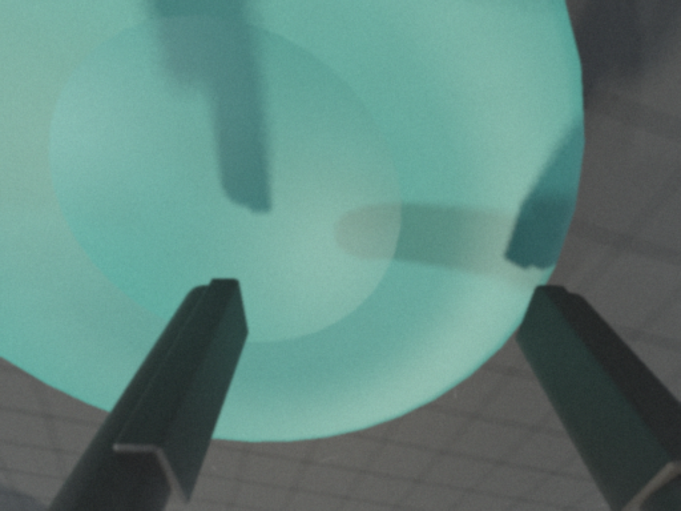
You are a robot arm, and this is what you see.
Camera-to-plate at 285,185 range? Report lengths in mm. Number only.

108

How far away from the viewer does the point at 254,289 sit? Report lengths in mm. Number only.

131

Order the point at 553,136 and the point at 27,328 by distance to the camera: which is closest?

point at 553,136

What is the depth value of the point at 653,261? Report lengths in mm. Number only.

125

How far do you reckon the point at 553,136 is from the plate at 285,185? Report lengths in mm. Number only.

74

